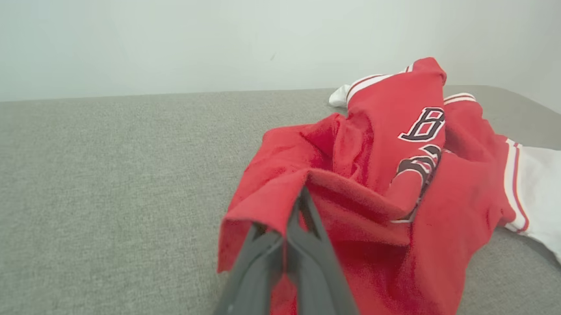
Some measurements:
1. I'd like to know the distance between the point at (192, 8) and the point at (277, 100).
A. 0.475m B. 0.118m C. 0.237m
C
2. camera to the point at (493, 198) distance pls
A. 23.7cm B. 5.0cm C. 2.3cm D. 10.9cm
A
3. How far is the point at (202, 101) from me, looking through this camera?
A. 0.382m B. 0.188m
A
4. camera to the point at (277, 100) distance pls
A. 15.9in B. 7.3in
A
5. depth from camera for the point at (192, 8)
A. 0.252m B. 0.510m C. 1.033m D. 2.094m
B
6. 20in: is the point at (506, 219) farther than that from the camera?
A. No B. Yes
A
